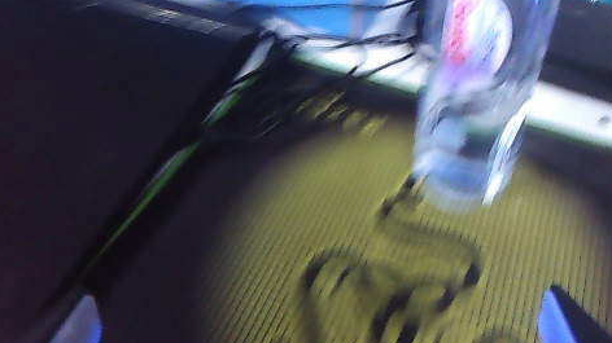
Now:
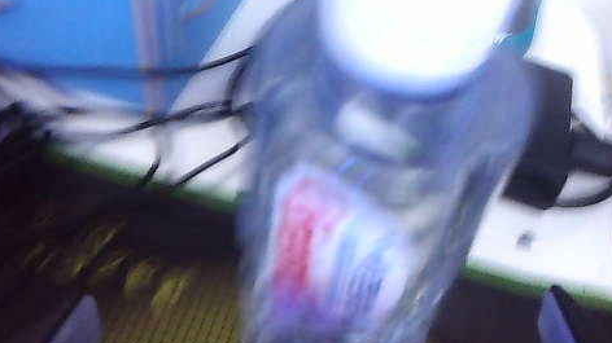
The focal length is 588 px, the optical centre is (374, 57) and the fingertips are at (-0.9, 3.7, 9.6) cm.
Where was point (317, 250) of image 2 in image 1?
[467, 24]
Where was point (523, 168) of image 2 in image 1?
[600, 70]
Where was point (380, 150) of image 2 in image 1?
out of view
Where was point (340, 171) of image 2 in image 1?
out of view
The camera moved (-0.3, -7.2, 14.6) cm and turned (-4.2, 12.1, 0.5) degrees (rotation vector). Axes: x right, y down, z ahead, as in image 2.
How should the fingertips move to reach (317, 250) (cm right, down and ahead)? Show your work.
Same point in image 1: (467, 24)
Lens distortion: small
With the camera's turn undone = (467, 24) rotated by (4.2, -12.1, -0.5) degrees = (342, -19)
Disparity in y = -19 − 250 = -269 px
Pixels from centre = -19 − 57 = -76 px
Depth = (focal length × move down − pixels from centre × move ahead) / disparity = (588 × (-7.2) − (-76) × 14.6) / (-269) = (-4233.6 − (-1109.6)) / (-269) = -3124 / (-269) = 11.6 cm
Right of the camera = (x − centre x) × depth / focal length = (317 − 374) × 11.6 / 588 = -1.1 cm
Down from the camera = (y − centre y) × depth / focal length = (250 − 57) × 11.6 / 588 = 3.8 cm
From the fingertips = (right, down, depth) − fingertips = (-1.1, 3.8, 11.6) − (-0.9, 3.7, 9.6) = (-0.2, 0.1, 2.0) cm
Between the fingers? no
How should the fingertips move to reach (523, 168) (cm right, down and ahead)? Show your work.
Same point in image 1: (600, 70)
Lens distortion: small
With the camera's turn undone = (600, 70) rotated by (4.2, -12.1, -0.5) degrees = (466, 26)
Disparity in y = 26 − 168 = -142 px
Pixels from centre = 26 − 57 = -31 px
Depth = (focal length × move down − pixels from centre × move ahead) / disparity = (588 × (-7.2) − (-31) × 14.6) / (-142) = (-4233.6 − (-452.6)) / (-142) = -3781 / (-142) = 26.6 cm
Right of the camera = (x − centre x) × depth / focal length = (523 − 374) × 26.6 / 588 = 6.7 cm
Down from the camera = (y − centre y) × depth / focal length = (168 − 57) × 26.6 / 588 = 5.0 cm
From the fingertips = (right, down, depth) − fingertips = (6.7, 5.0, 26.6) − (-0.9, 3.7, 9.6) = (7.6, 1.3, 17.0) cm
Between the fingers? no
